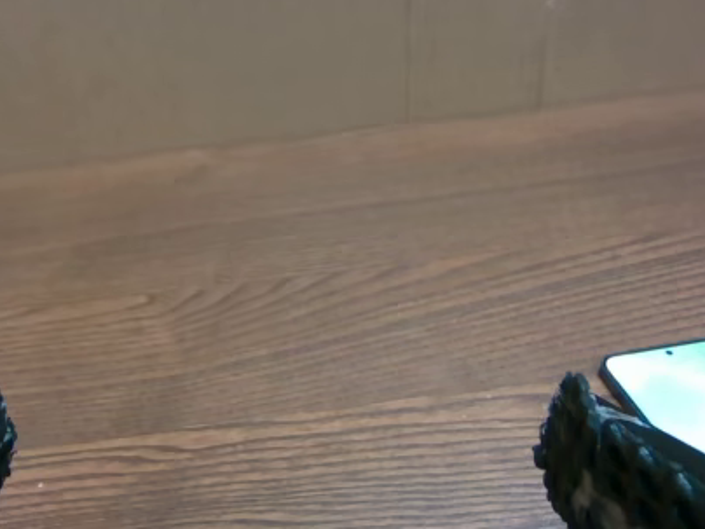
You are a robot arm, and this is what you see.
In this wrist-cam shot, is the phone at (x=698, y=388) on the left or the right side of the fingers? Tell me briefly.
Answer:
The phone at (x=698, y=388) lies to the gripper's right.
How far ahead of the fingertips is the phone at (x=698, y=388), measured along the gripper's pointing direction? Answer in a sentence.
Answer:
Depth-wise, along the approach, the phone at (x=698, y=388) lies in front of the fingers by 14.1 centimeters.
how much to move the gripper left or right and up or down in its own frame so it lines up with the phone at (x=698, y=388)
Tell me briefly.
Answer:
Go 20.3 centimeters right and 12.6 centimeters down.
